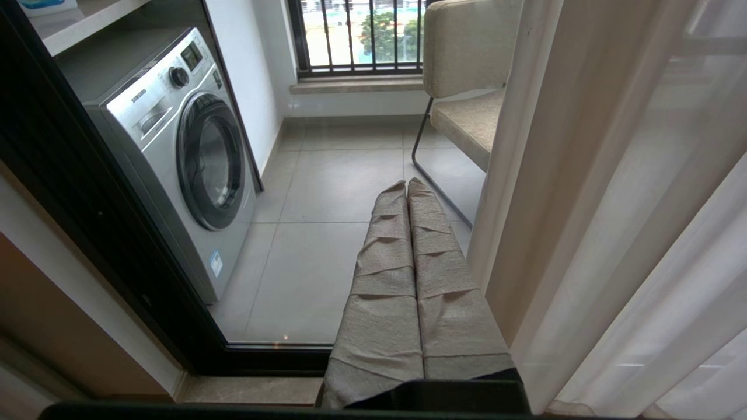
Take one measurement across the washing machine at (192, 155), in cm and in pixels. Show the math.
Physical span ≈ 80.7 cm
Endpoints: (118, 32), (243, 240)
Span in the image = √((243 - 118)² + (240 - 32)²) = 243 px
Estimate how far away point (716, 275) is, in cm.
54.6
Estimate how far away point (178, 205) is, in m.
1.06
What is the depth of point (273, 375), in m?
1.17
